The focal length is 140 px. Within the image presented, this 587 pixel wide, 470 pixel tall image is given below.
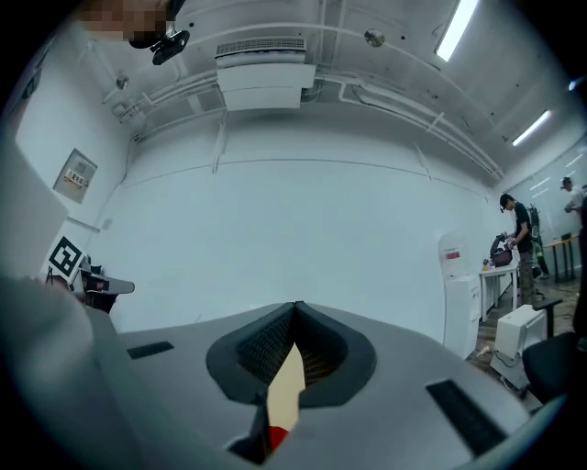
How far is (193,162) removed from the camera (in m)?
1.192

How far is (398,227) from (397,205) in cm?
23.9

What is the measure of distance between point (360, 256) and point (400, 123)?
254.3cm

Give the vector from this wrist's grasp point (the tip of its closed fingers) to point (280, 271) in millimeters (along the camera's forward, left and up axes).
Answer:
(849, 98, -205)

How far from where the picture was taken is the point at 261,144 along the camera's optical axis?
129.1 cm

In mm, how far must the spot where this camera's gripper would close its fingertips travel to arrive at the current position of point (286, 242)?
910

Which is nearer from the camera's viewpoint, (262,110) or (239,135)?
(239,135)

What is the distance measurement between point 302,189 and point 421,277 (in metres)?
1.357

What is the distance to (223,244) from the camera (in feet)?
3.232

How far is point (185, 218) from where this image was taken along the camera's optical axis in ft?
3.369

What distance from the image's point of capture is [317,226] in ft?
3.487

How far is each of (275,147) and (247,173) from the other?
43.3cm

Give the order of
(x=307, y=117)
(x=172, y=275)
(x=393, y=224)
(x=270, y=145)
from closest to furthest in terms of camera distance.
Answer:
1. (x=172, y=275)
2. (x=393, y=224)
3. (x=270, y=145)
4. (x=307, y=117)

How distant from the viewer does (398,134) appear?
153.9 centimetres

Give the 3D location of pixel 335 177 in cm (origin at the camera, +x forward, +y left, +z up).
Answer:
(120.6, -37.1, 52.8)

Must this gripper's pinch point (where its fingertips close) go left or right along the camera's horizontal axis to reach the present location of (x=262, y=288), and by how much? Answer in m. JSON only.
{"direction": "left", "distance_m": 0.218}

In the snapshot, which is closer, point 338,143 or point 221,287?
point 221,287

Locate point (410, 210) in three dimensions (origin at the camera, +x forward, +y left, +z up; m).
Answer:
(1.165, -1.173, 0.244)

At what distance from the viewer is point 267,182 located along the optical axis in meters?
1.154

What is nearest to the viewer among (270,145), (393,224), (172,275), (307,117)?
(172,275)

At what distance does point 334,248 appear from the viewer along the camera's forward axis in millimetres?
1021

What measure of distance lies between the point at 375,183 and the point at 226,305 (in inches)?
66.19

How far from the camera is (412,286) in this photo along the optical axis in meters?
0.957

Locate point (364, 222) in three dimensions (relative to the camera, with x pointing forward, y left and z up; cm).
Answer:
(109.5, -58.4, 10.1)

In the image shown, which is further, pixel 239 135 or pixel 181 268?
pixel 239 135

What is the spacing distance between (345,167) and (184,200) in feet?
5.150

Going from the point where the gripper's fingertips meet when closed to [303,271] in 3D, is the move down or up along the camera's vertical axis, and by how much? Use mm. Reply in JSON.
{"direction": "down", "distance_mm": 207}
